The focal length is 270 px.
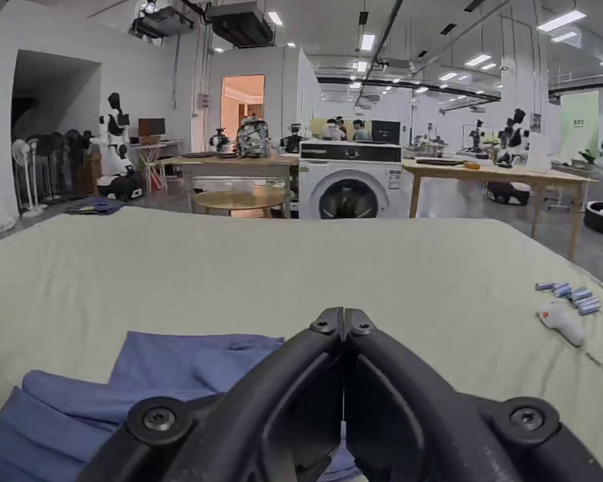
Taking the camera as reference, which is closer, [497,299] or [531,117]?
[497,299]

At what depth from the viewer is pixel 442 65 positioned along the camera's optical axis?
6.20 meters

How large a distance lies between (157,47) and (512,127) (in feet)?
24.25

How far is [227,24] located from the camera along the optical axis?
13.357ft

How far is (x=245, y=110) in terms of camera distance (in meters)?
6.27

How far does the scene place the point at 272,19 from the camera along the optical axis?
22.155 feet

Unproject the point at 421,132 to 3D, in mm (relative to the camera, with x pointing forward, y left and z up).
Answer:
(6939, -3598, 3212)

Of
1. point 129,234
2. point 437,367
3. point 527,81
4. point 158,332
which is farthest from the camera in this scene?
point 527,81

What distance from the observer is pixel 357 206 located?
1.62 metres

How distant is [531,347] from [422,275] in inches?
12.60

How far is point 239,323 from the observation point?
47.4cm

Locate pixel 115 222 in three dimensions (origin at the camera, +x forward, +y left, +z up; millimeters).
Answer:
(916, 753, 40)

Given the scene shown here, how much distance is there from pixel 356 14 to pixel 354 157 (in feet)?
28.05

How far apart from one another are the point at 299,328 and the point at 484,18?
741.8cm

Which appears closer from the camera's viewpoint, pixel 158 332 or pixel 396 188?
pixel 158 332

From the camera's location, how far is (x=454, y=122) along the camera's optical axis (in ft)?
21.47

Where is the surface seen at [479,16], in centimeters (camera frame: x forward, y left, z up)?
(471.5, -527.3, 674.0)

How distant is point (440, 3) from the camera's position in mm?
4681

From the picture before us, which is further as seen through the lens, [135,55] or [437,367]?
[135,55]

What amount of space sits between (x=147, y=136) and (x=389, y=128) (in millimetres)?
6424

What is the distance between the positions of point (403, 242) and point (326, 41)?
952.1 centimetres

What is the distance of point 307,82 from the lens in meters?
6.59

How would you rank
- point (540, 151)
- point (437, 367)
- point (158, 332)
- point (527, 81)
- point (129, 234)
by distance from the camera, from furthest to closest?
1. point (527, 81)
2. point (540, 151)
3. point (129, 234)
4. point (158, 332)
5. point (437, 367)
